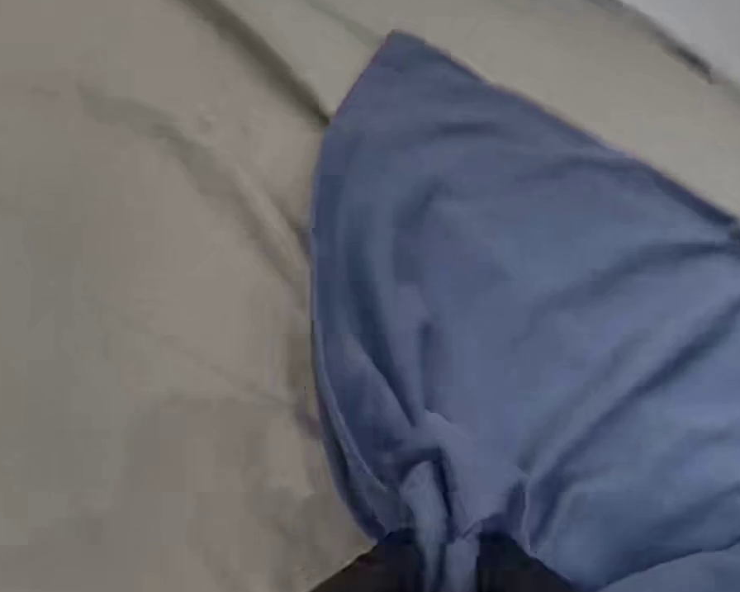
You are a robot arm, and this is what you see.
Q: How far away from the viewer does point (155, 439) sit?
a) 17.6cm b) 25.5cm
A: a
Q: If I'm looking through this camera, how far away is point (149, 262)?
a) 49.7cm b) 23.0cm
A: b
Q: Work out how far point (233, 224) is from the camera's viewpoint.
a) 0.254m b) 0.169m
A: a
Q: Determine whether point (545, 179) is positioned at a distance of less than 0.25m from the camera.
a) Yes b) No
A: b
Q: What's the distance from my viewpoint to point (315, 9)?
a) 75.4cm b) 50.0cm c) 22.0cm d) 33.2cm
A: b
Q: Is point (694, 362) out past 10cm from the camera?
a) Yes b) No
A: a
